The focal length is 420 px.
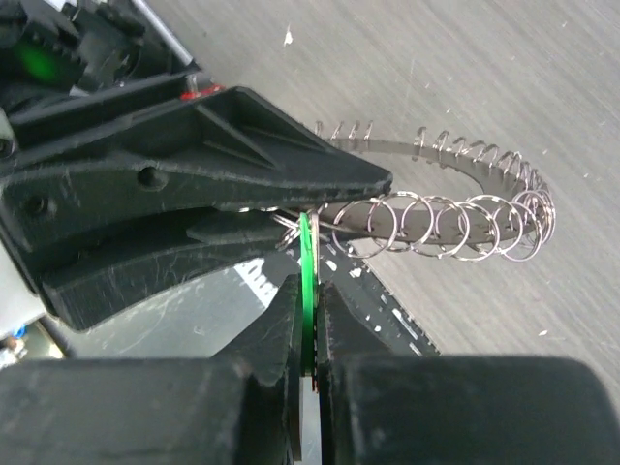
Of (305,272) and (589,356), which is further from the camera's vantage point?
(589,356)

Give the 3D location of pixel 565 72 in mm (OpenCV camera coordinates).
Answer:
(250, -157, 403)

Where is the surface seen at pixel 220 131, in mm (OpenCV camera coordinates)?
(-34, -39, 161)

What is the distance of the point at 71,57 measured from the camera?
0.25 m

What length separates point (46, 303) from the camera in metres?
0.15

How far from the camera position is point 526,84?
16.28 inches

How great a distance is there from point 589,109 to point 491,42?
0.383 ft

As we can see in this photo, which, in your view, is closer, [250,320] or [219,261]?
[219,261]

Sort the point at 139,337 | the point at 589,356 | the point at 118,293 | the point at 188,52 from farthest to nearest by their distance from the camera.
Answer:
the point at 139,337 > the point at 188,52 > the point at 589,356 > the point at 118,293

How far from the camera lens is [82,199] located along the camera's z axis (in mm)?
129

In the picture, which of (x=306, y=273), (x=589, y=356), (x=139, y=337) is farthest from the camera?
(x=139, y=337)

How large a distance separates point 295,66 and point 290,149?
0.35 meters

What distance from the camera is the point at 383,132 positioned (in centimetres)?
45.8

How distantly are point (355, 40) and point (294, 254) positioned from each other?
0.25 m

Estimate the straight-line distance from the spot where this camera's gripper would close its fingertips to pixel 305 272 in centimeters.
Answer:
3.6

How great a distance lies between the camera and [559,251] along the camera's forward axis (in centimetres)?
41.7

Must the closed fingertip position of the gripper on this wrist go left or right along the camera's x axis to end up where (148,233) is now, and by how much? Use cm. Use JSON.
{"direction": "left", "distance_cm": 6.1}

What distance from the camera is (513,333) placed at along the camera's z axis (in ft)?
1.43

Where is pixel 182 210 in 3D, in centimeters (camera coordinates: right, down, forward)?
(-5.0, -0.9, 16.7)

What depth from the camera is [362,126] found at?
464 mm

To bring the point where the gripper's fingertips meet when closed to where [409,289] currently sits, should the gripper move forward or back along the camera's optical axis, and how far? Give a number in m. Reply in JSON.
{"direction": "forward", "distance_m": 0.315}

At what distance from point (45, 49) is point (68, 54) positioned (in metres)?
0.01

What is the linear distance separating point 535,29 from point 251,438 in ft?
1.59

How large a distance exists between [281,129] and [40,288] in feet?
0.35

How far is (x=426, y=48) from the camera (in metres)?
0.44

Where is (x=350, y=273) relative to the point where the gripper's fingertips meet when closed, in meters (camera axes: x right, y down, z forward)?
(0.046, 0.027, 0.331)

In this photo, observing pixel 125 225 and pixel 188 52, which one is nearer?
pixel 125 225
